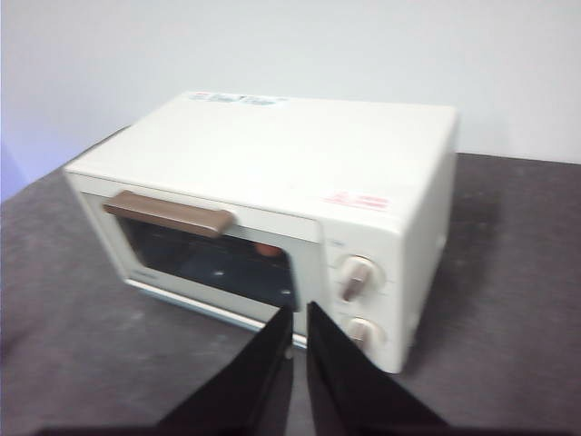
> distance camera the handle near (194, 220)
0.35 m.
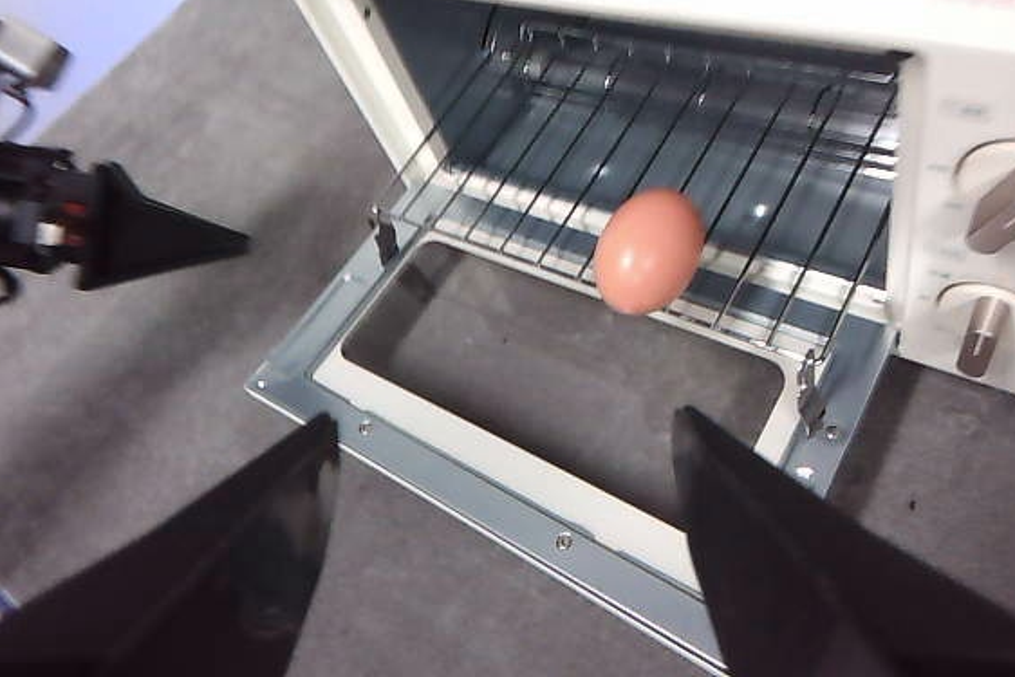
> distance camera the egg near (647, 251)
0.35 m.
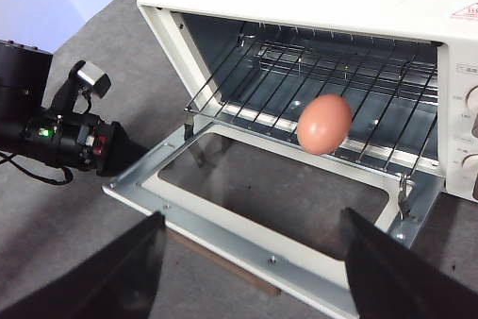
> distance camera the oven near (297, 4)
0.33 m.
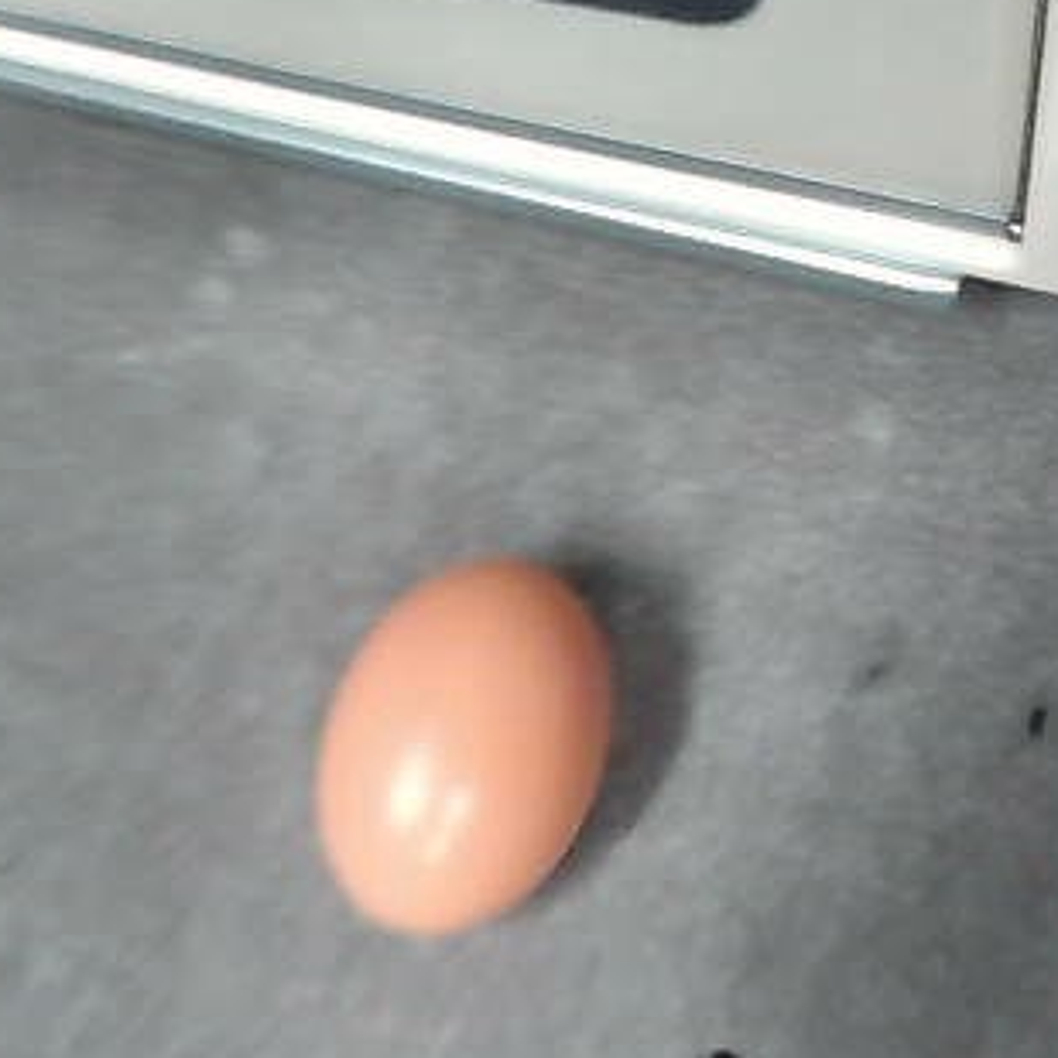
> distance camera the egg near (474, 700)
0.23 m.
